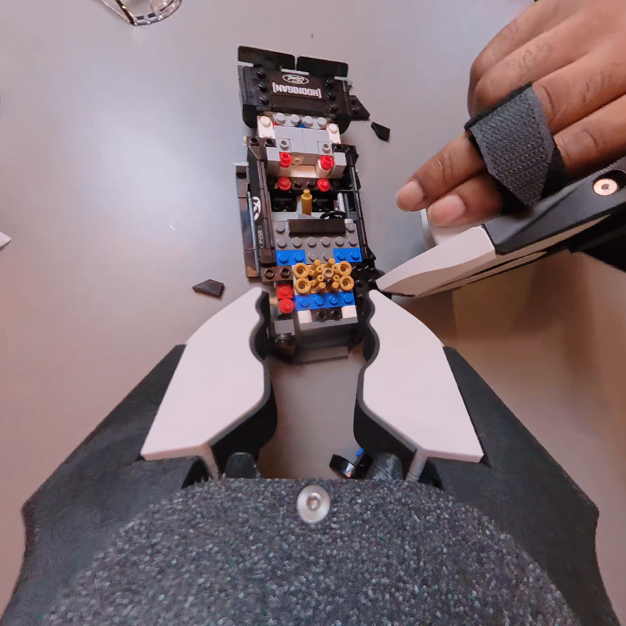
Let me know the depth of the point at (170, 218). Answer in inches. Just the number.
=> 6.2
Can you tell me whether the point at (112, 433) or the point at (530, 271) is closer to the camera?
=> point at (112, 433)
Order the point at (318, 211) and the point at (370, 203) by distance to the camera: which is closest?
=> point at (318, 211)
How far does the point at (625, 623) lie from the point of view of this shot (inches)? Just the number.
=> 7.5
